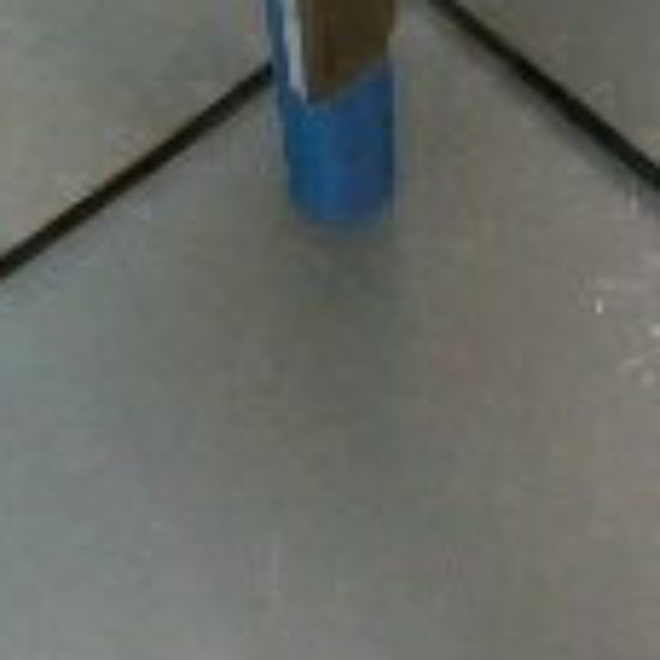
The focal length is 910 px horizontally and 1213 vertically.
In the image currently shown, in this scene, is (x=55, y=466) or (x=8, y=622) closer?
(x=8, y=622)

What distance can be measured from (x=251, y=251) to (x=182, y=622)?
0.111m

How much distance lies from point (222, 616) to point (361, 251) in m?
0.113

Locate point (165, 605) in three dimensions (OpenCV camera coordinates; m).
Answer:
(-0.046, 0.059, 0.264)

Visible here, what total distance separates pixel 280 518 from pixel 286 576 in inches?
0.60

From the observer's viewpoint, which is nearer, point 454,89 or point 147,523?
point 147,523

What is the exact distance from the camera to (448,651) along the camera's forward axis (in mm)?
246

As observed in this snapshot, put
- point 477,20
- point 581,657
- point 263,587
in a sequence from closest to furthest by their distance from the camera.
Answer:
point 581,657 < point 263,587 < point 477,20

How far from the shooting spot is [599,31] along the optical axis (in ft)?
1.105

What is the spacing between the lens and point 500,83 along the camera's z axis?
36.7cm

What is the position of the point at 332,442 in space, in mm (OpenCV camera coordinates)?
(1, 27, 286)

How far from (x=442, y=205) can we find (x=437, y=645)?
0.133 m

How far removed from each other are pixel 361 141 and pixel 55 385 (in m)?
0.118

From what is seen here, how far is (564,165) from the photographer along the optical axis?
1.112 ft

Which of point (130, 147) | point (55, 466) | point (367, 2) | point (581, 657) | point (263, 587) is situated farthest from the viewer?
point (130, 147)

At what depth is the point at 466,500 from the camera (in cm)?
26.9

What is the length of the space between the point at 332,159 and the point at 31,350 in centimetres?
11.2

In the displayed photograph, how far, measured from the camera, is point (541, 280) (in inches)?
12.26

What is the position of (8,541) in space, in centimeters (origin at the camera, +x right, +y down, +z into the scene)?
(-9.4, 4.8, 28.1)

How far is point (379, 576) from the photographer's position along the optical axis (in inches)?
10.23

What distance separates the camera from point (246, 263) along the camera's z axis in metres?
0.329

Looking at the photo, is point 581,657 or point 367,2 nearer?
point 367,2

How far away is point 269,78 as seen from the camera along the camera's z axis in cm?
37.7
